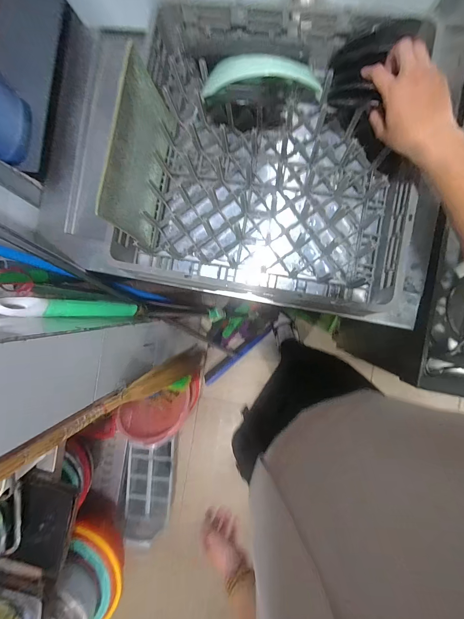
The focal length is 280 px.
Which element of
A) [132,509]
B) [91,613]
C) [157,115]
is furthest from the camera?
[132,509]

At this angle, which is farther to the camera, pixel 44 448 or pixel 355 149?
pixel 355 149

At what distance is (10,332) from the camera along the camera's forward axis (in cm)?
48.1

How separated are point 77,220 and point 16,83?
26.1cm

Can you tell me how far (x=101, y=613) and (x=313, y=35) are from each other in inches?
73.20

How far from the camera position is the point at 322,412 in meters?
0.405

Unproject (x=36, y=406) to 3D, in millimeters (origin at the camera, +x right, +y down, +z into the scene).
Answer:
(-279, 138, 406)

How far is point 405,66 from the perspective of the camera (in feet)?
1.233

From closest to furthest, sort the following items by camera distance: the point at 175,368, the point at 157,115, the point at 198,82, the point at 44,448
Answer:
the point at 44,448 → the point at 157,115 → the point at 198,82 → the point at 175,368

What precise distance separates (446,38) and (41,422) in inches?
39.69

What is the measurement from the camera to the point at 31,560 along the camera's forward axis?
748 millimetres

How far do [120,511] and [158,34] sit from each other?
64.62 inches

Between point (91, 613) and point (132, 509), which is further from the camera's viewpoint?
point (132, 509)

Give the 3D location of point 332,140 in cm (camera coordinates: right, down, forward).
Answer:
(20.2, -34.2, 57.6)

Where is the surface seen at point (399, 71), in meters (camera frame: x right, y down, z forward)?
(0.227, -0.322, 0.385)

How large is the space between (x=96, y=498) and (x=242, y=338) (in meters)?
1.169

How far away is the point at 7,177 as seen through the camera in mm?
531

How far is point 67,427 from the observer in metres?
0.485

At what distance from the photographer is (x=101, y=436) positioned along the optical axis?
124.0cm

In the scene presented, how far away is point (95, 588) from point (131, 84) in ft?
5.134

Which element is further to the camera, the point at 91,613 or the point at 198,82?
the point at 91,613

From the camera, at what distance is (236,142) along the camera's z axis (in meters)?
0.580

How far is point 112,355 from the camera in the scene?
0.574 meters
